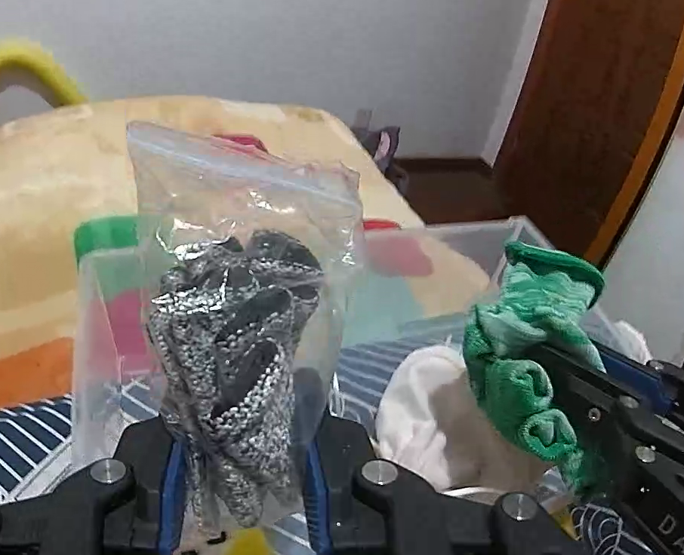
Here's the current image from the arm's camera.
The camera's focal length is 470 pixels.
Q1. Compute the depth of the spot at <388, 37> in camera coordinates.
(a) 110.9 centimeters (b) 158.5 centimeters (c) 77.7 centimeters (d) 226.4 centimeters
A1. (b) 158.5 centimeters

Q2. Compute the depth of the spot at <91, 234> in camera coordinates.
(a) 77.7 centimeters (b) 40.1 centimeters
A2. (b) 40.1 centimeters

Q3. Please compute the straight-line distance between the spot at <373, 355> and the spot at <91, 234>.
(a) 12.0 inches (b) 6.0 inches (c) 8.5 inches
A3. (a) 12.0 inches

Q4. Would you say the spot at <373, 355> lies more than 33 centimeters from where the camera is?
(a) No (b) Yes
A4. (a) No

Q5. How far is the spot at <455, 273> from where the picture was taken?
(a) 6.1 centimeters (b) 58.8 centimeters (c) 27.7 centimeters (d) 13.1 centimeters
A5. (c) 27.7 centimeters

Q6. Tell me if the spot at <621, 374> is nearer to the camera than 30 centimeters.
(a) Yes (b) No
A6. (a) Yes

